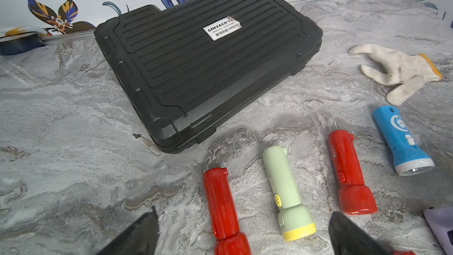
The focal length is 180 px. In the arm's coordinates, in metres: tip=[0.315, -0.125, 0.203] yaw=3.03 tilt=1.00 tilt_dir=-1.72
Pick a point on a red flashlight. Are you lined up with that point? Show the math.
Red flashlight: pixel (232, 252)
Spot straight below the gripper: (236, 229)
Offset right in the picture ≈ -0.005 m
Offset up in the picture ≈ -0.023 m
Picture right, in the arm's axes = (cos(yaw), sin(yaw)) = (cos(3.03), sin(3.03)) = (-0.994, 0.111)
Picture up, in the arm's axes = (-sin(yaw), cos(yaw)) = (-0.111, -0.994)
Move = offset right × picture right + offset up × picture up = -0.005 × (-0.994, 0.111) + (-0.023) × (-0.111, -0.994) = (0.008, 0.022) m
Target = tip + move = (0.315, -0.125) + (0.008, 0.022) = (0.323, -0.103) m
Length of the move = √(0.008² + 0.022²) = 0.023 m
Lined up (within 0.02 m)? 0.023 ≥ 0.02, so no
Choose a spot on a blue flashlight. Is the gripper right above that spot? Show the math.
Blue flashlight: pixel (413, 161)
Spot straight below the gripper: (236, 229)
Offset right in the picture ≈ 0.272 m
Offset up in the picture ≈ 0.086 m
Picture right, in the arm's axes = (cos(yaw), sin(yaw)) = (cos(3.03), sin(3.03)) = (-0.994, 0.111)
Picture up, in the arm's axes = (-sin(yaw), cos(yaw)) = (-0.111, -0.994)
Move = offset right × picture right + offset up × picture up = 0.272 × (-0.994, 0.111) + 0.086 × (-0.111, -0.994) = (-0.280, -0.055) m
Target = tip + move = (0.315, -0.125) + (-0.280, -0.055) = (0.035, -0.180) m
Length of the move = √((-0.280)² + (-0.055)²) = 0.285 m
Lined up (within 0.02 m)? 0.285 ≥ 0.02, so no
